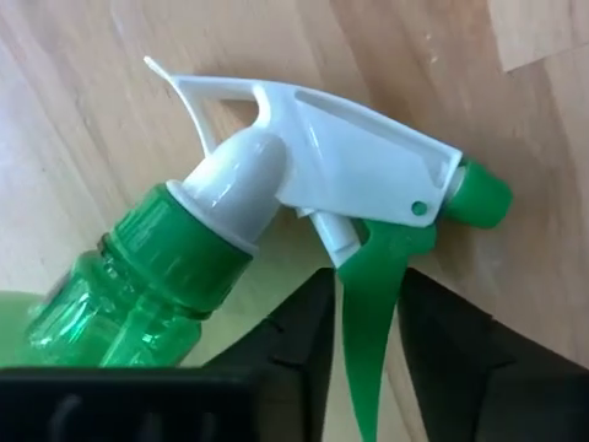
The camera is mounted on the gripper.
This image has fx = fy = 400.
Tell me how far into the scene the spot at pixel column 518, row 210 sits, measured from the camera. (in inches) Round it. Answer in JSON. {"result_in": 4}
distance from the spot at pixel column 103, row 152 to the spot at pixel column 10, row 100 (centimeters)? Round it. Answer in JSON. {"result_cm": 3}
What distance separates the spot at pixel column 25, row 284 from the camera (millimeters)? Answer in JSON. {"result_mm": 142}
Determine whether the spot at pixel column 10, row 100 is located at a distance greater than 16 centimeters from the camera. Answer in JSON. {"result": false}
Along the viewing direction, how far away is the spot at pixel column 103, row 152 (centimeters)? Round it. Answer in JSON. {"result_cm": 12}
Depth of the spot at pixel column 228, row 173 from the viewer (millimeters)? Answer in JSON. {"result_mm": 88}
